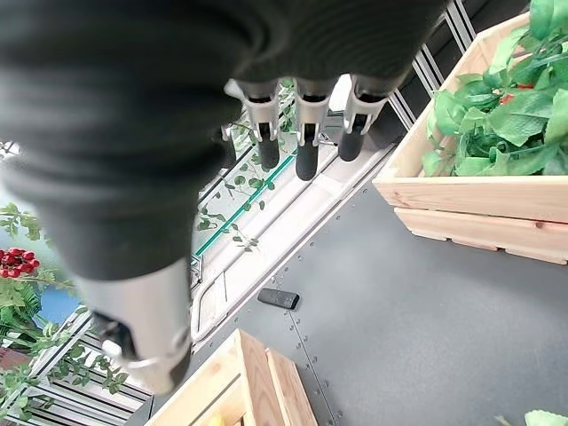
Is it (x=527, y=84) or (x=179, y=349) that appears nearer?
(x=179, y=349)

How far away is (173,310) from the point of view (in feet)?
0.222

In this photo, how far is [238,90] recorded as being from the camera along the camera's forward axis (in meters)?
0.229

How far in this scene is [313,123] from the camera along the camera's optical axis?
5.86 inches

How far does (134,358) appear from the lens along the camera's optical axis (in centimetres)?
6.9

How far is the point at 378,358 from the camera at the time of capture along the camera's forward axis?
40.3 cm

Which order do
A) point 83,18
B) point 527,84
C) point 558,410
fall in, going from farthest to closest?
point 527,84, point 558,410, point 83,18

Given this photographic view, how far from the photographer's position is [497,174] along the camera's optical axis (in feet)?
0.959

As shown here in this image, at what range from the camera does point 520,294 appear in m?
0.322

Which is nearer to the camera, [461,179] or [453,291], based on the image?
[461,179]

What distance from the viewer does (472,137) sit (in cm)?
34.8

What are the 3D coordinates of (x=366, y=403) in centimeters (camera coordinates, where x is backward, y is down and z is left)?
(-37.6, 23.6, -12.8)

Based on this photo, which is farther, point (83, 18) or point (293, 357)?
point (293, 357)

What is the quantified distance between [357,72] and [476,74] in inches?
18.14

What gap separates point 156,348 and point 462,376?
37.2 centimetres

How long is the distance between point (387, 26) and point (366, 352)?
443 millimetres

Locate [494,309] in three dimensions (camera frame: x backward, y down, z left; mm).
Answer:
(-333, 98, -266)

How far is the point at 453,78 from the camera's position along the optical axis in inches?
16.58

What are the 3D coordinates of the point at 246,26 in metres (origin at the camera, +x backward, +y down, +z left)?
(-0.053, -0.038, 0.005)

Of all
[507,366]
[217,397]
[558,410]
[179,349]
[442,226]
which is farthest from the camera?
[217,397]

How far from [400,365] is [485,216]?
8.50 inches

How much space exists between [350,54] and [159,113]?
0.178ft

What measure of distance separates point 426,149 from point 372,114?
0.343 meters
